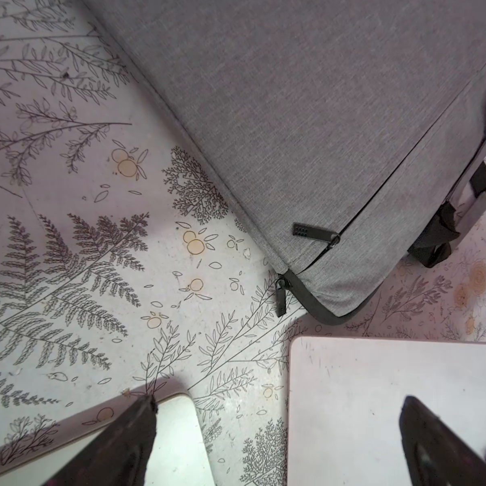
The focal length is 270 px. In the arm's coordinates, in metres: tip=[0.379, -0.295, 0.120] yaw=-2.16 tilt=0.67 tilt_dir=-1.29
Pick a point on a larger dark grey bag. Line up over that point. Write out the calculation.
Larger dark grey bag: at (343, 108)
Where the gripper would land: (214, 333)
Error right in the image ≈ 0.076 m
Error up in the image ≈ 0.145 m
Image right, in the arm's axes = (cos(yaw), sin(yaw)) = (cos(-2.16), sin(-2.16)) = (-0.556, -0.831)
Image up, in the arm's axes = (-sin(yaw), cos(yaw)) = (0.831, -0.556)
Move = error right * image right + error up * image up = 0.076 * (-0.556, -0.831) + 0.145 * (0.831, -0.556) = (0.078, -0.144) m
Goal = tip + move = (0.379, -0.295) + (0.078, -0.144) = (0.457, -0.439) m
Distance to move = sqrt(0.078^2 + (-0.144)^2) = 0.164 m
Lined up before the move (within 0.02 m)? 0.164 >= 0.02, so no
